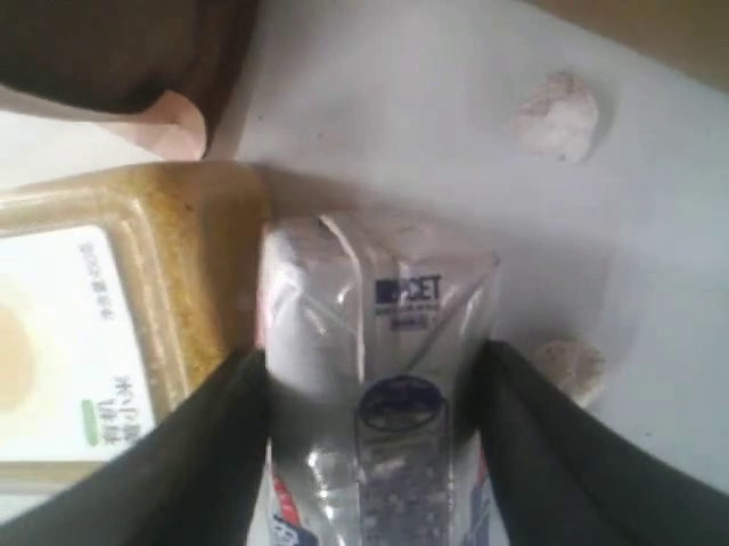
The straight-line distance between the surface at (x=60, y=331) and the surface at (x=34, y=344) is 0.9cm.
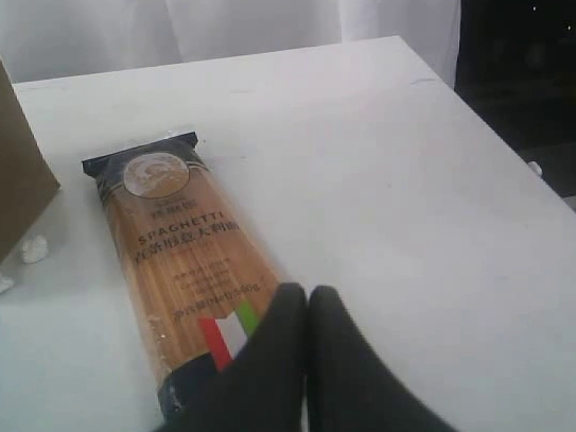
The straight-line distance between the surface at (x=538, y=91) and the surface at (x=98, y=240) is 223.5cm.
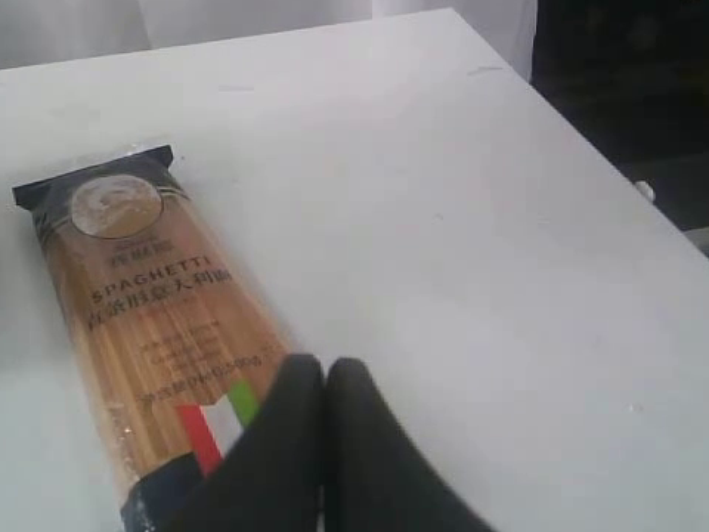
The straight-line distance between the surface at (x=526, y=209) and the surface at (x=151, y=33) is 50.5cm.
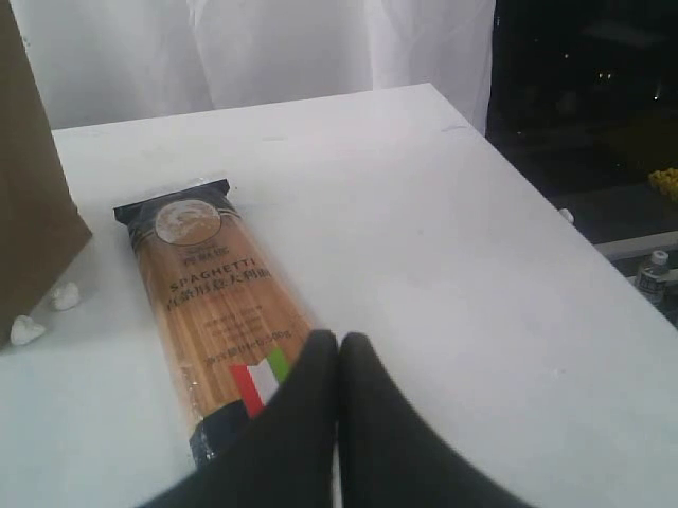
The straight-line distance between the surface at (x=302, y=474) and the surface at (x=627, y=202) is 205.8cm.
